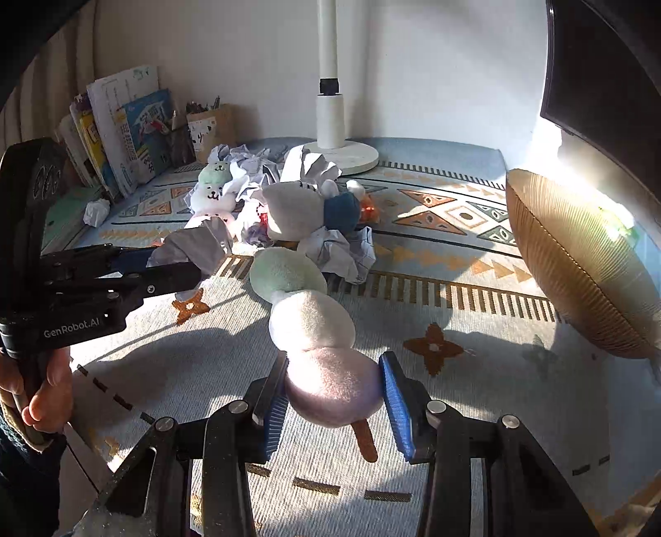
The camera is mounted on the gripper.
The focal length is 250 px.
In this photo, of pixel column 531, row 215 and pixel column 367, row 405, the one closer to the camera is pixel column 367, row 405.
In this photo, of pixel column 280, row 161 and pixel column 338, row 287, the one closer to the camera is pixel column 338, row 287.
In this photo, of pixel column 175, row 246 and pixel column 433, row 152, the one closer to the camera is pixel column 175, row 246.
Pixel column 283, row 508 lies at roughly 10.3 centimetres from the camera.
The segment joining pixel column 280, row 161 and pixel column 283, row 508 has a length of 46.7 centimetres.
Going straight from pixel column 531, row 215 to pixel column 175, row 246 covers 25.4 centimetres.
